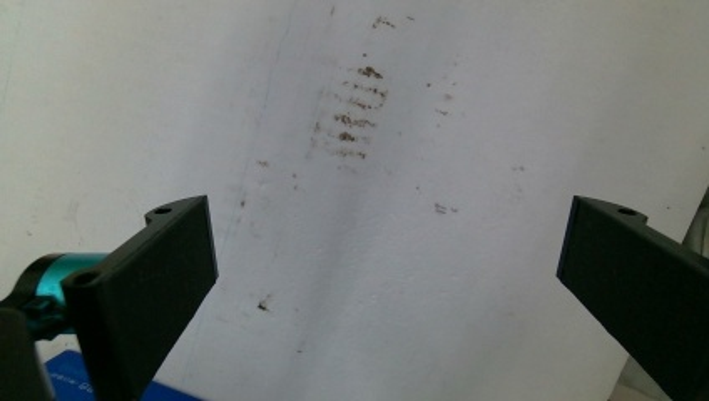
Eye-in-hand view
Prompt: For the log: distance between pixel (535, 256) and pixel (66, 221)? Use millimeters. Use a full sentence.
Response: The distance separating pixel (535, 256) and pixel (66, 221) is roughly 337 millimeters.

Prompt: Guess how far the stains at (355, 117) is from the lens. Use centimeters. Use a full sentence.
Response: From where the picture was taken, the stains at (355, 117) is about 24.6 centimeters away.

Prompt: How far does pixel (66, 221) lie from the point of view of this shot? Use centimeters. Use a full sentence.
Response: The z-distance from the camera to pixel (66, 221) is 26.2 centimeters.

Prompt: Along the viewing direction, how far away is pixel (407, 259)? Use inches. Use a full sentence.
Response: Looking through the camera, pixel (407, 259) is about 10.0 inches away.

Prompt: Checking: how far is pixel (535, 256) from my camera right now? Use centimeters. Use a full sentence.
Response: Pixel (535, 256) sits 25.1 centimeters from the camera.

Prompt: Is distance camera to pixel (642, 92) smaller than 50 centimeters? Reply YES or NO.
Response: YES

